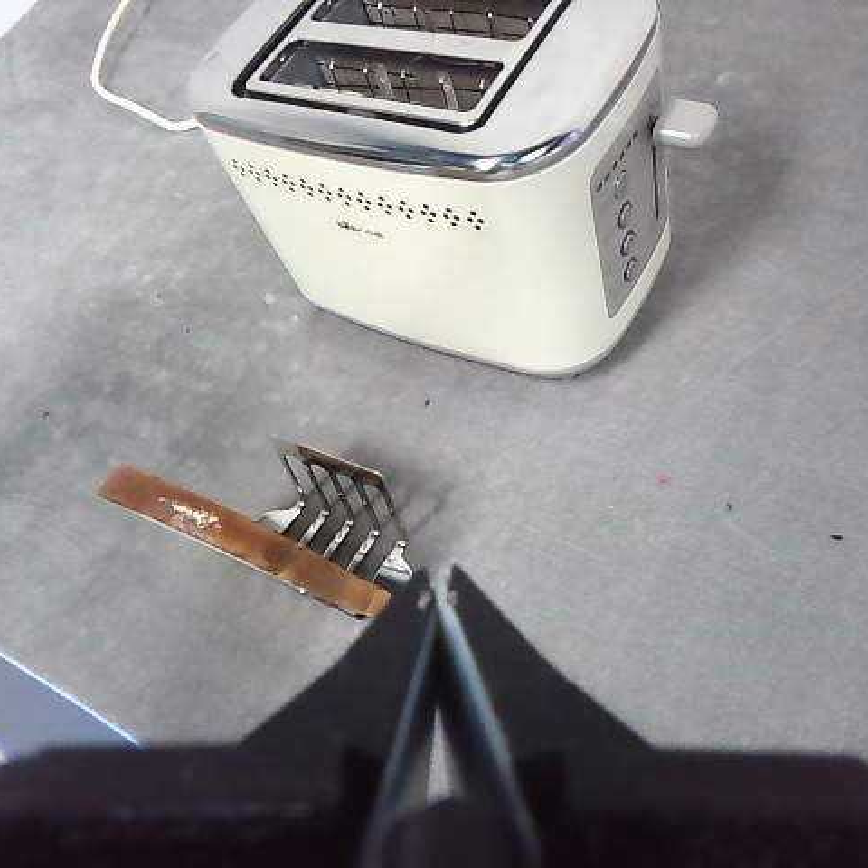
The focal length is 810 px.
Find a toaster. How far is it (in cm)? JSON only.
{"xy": [443, 234], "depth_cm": 41.5}
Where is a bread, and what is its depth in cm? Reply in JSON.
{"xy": [235, 536], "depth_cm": 36.4}
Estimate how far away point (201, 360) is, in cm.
60.6
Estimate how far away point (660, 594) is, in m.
0.426
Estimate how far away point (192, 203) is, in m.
0.708
